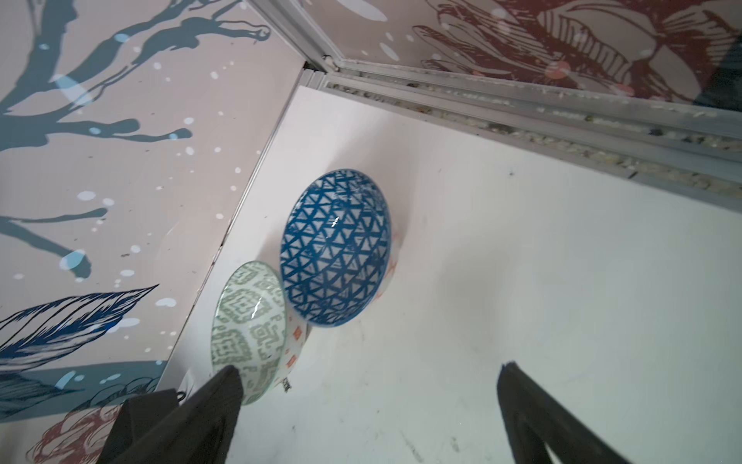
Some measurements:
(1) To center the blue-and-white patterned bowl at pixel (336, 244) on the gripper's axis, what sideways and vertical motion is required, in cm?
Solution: 2.8 cm to the left, 3.3 cm down
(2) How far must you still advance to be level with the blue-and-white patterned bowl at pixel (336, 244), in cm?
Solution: 14.7 cm
